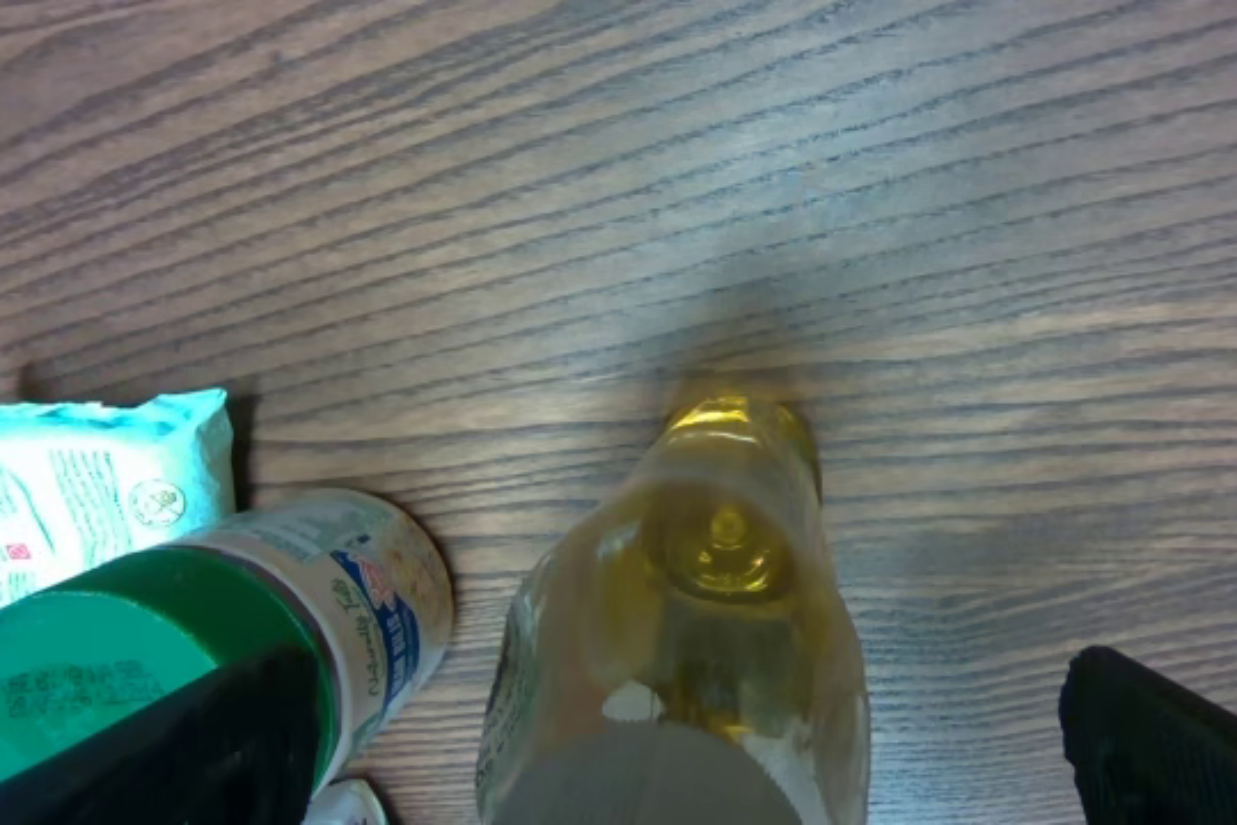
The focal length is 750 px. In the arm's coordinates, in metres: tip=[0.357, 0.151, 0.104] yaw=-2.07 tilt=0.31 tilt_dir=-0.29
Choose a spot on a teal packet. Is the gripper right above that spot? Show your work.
Teal packet: at (106, 477)
Where the gripper would land: (736, 487)
Gap right in the image ≈ -0.162 m
Gap up in the image ≈ 0.005 m
Image right, in the arm's axes = (cos(yaw), sin(yaw)) = (cos(-2.07), sin(-2.07)) = (-0.479, -0.878)
Image up, in the arm's axes = (-sin(yaw), cos(yaw)) = (0.878, -0.479)
Move = gap right × image right + gap up × image up = -0.162 × (-0.479, -0.878) + 0.005 × (0.878, -0.479) = (0.082, 0.140) m
Target = tip + move = (0.357, 0.151) + (0.082, 0.140) = (0.439, 0.291) m
Distance to move = √(0.082² + 0.140²) = 0.162 m
Lined up (within 0.02 m)? 0.162 ≥ 0.02, so no
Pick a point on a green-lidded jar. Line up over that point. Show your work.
Green-lidded jar: at (168, 615)
Where the gripper would land: (736, 487)
Gap right in the image ≈ -0.099 m
Gap up in the image ≈ -0.007 m
Image right, in the arm's axes = (cos(yaw), sin(yaw)) = (cos(-2.07), sin(-2.07)) = (-0.479, -0.878)
Image up, in the arm's axes = (-sin(yaw), cos(yaw)) = (0.878, -0.479)
Move = gap right × image right + gap up × image up = -0.099 × (-0.479, -0.878) + (-0.007) × (0.878, -0.479) = (0.041, 0.090) m
Target = tip + move = (0.357, 0.151) + (0.041, 0.090) = (0.398, 0.241) m
Distance to move = √(0.041² + 0.090²) = 0.099 m
Lined up before moving (within 0.02 m)? 0.099 ≥ 0.02, so no
